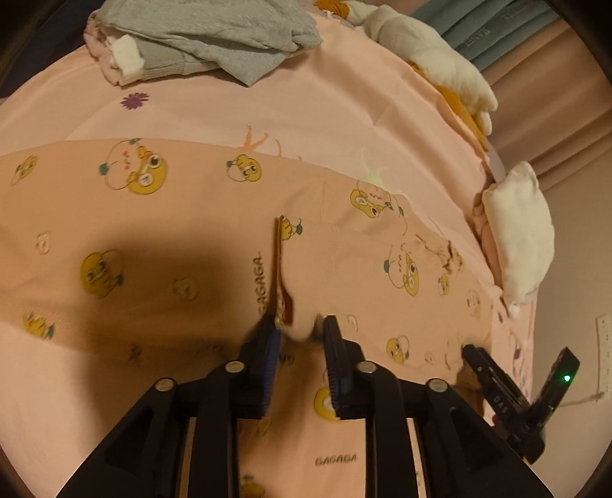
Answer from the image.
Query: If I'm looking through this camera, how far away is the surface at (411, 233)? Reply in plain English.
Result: The range from the camera to the surface at (411, 233) is 8.8 inches.
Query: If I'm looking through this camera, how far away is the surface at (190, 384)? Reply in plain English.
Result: The range from the camera to the surface at (190, 384) is 2.8 inches.
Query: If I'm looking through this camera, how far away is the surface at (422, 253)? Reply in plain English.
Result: The range from the camera to the surface at (422, 253) is 8.8 inches.
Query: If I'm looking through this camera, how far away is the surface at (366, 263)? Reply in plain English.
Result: The range from the camera to the surface at (366, 263) is 6.8 inches.
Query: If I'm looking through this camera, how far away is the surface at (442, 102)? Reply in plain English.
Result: The range from the camera to the surface at (442, 102) is 11.1 inches.
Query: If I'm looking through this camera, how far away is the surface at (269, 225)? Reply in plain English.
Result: The range from the camera to the surface at (269, 225) is 5.7 inches.
